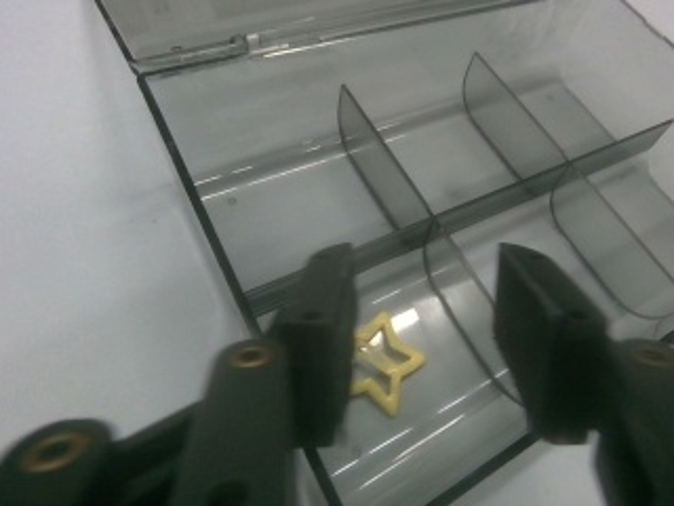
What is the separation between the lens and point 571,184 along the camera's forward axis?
153 mm

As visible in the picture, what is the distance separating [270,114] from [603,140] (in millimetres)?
146

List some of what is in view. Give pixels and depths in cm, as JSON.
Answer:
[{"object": "small yellow star", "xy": [386, 365], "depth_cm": 13.6}]

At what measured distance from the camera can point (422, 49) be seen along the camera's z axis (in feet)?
0.664

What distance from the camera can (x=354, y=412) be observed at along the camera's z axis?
0.429ft

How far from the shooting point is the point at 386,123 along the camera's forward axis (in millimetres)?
184

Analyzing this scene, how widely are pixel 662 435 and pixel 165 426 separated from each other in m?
0.064

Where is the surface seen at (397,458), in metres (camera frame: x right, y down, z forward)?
(0.017, 0.057, 0.126)

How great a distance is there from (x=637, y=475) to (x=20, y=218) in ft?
0.562

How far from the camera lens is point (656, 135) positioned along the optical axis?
173 millimetres

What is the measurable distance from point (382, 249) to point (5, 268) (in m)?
0.112

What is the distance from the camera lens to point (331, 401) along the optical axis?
7.5 cm

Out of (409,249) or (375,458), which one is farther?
(409,249)

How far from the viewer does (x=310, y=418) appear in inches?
2.98

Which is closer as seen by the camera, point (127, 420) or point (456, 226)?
point (127, 420)

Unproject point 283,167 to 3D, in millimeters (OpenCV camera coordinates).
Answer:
(-19, -31, 167)

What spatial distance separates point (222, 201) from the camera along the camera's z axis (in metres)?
0.159
